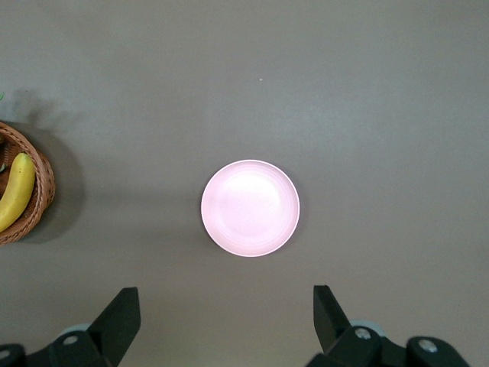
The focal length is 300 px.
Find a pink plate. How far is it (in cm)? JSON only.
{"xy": [250, 199], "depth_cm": 60.2}
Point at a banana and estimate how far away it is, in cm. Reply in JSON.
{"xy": [16, 198], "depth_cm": 57.4}
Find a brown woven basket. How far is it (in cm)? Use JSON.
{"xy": [16, 143], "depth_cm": 59.0}
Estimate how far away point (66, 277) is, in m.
0.645
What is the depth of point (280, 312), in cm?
63.3
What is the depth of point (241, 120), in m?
0.593
